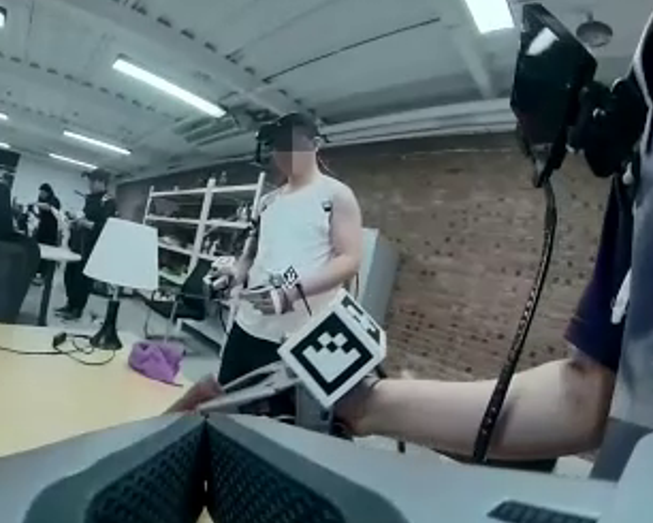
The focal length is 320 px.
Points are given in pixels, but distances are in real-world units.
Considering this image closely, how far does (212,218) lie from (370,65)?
2.592m

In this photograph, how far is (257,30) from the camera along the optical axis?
89.40 inches

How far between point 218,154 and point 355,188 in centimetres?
230.9

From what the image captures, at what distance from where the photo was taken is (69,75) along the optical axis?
2.736m

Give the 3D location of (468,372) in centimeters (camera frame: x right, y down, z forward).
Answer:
(115.3, 85.2, 259.6)

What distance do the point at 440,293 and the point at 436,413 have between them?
8.840ft

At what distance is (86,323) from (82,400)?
3111mm

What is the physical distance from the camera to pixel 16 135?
11.311ft

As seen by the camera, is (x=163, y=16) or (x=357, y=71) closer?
(x=163, y=16)

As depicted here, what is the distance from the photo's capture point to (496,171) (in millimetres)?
2723

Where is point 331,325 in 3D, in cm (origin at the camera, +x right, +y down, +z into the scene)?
(0.6, 5.3, 27.6)

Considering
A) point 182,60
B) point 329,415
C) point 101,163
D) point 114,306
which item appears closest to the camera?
point 329,415

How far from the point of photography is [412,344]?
286.8cm

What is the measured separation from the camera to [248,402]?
0.923 ft

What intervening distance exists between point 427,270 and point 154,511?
299.2 cm

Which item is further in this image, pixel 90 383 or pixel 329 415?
pixel 90 383

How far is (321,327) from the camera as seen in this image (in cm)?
27.4

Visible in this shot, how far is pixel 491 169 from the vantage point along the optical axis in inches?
108.04

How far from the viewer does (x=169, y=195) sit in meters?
4.211

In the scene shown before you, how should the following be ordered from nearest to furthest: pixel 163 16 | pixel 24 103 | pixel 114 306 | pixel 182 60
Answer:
pixel 114 306, pixel 163 16, pixel 182 60, pixel 24 103

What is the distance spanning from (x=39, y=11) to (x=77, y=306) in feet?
10.257

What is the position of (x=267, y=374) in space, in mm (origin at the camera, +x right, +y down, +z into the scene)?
(-58, 123, 337)

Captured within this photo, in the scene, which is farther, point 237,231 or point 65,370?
point 237,231
